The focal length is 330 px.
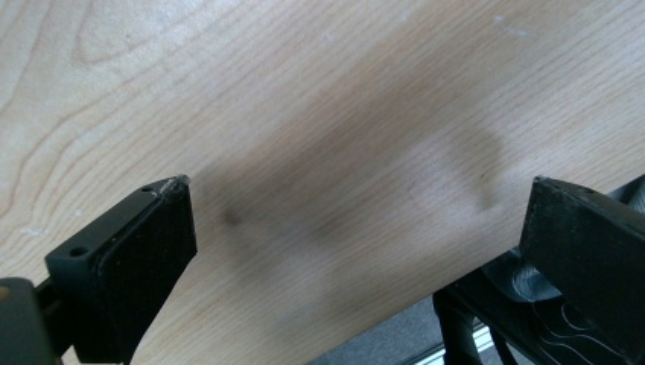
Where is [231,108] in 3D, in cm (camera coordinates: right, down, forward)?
(-2.6, -2.1, 9.3)

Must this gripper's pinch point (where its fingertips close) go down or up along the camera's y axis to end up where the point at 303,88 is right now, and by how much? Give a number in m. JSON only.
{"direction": "up", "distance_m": 0.028}

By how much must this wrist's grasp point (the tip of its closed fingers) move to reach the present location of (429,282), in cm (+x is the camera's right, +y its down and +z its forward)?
(2.7, 3.2, 0.1)

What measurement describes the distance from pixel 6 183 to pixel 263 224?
0.269 feet

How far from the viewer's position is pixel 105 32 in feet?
0.283

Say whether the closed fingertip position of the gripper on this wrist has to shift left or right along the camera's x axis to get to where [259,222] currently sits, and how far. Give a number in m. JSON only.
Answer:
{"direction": "left", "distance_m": 0.030}

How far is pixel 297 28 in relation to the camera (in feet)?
0.278

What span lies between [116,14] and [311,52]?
5.1 centimetres

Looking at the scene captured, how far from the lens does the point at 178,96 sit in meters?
0.092

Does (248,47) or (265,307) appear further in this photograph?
(265,307)

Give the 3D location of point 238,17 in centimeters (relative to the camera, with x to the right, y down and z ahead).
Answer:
(-2.2, -4.2, 8.4)

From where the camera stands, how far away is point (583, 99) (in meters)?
0.089

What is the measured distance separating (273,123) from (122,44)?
0.146 feet

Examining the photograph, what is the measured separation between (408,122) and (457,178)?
0.023m

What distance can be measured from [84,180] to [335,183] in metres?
0.078

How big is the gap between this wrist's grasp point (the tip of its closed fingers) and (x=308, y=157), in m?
0.022

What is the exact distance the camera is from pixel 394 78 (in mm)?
89

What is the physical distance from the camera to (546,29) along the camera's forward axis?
84 millimetres

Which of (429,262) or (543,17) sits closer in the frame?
(543,17)

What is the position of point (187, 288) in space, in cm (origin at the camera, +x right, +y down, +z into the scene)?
(-4.8, 3.8, 11.8)

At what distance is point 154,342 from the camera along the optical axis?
0.128m

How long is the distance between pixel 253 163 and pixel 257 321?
0.203 ft

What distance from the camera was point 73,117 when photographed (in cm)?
9.5

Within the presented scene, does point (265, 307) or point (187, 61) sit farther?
point (265, 307)

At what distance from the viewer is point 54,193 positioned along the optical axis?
105mm
